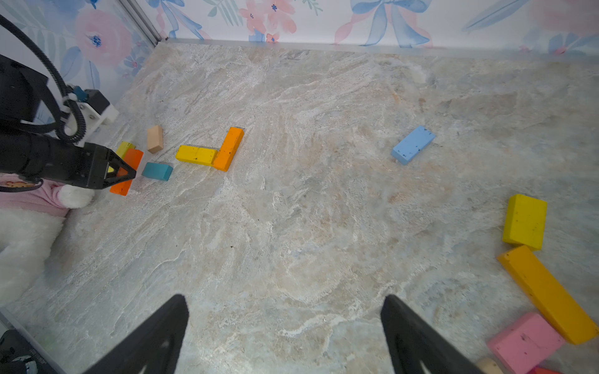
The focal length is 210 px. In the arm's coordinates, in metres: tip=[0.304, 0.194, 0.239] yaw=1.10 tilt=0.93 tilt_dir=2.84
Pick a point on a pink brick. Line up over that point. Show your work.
Pink brick: pixel (525, 342)
Where the gripper would land: (322, 298)
Gap right in the picture ~ 0.215 m
Gap up in the picture ~ -0.036 m
Picture right, in the arm's axes = (cos(yaw), sin(yaw)) = (cos(1.10), sin(1.10)) = (0.454, 0.891)
Picture up, in the arm's axes = (-sin(yaw), cos(yaw)) = (-0.891, 0.454)
Move = gap right * picture right + gap up * picture up = 0.215 * (0.454, 0.891) + (-0.036) * (-0.891, 0.454) = (0.130, 0.175) m
New position = tip + move = (0.304, 0.194) + (0.130, 0.175) = (0.434, 0.369) m
Length of the move = sqrt(0.130**2 + 0.175**2) = 0.218 m
Lined up before moving (within 0.02 m)? 0.218 >= 0.02, so no
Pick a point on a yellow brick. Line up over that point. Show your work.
Yellow brick: pixel (525, 222)
Where the gripper would land: (322, 298)
Gap right in the picture ~ 0.261 m
Gap up in the picture ~ 0.084 m
Picture right, in the arm's axes = (cos(yaw), sin(yaw)) = (cos(1.10), sin(1.10)) = (0.454, 0.891)
Picture up, in the arm's axes = (-sin(yaw), cos(yaw)) = (-0.891, 0.454)
Move = gap right * picture right + gap up * picture up = 0.261 * (0.454, 0.891) + 0.084 * (-0.891, 0.454) = (0.044, 0.271) m
New position = tip + move = (0.304, 0.194) + (0.044, 0.271) = (0.348, 0.465) m
Length of the move = sqrt(0.044**2 + 0.271**2) = 0.275 m
Lined up before moving (within 0.02 m)? 0.275 >= 0.02, so no
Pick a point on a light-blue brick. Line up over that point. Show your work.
Light-blue brick: pixel (413, 144)
Where the gripper would land: (322, 298)
Gap right in the picture ~ 0.160 m
Gap up in the picture ~ 0.208 m
Picture right, in the arm's axes = (cos(yaw), sin(yaw)) = (cos(1.10), sin(1.10)) = (0.454, 0.891)
Picture up, in the arm's axes = (-sin(yaw), cos(yaw)) = (-0.891, 0.454)
Move = gap right * picture right + gap up * picture up = 0.160 * (0.454, 0.891) + 0.208 * (-0.891, 0.454) = (-0.113, 0.237) m
New position = tip + move = (0.304, 0.194) + (-0.113, 0.237) = (0.191, 0.431) m
Length of the move = sqrt((-0.113)**2 + 0.237**2) = 0.263 m
Lined up before moving (within 0.02 m)? 0.263 >= 0.02, so no
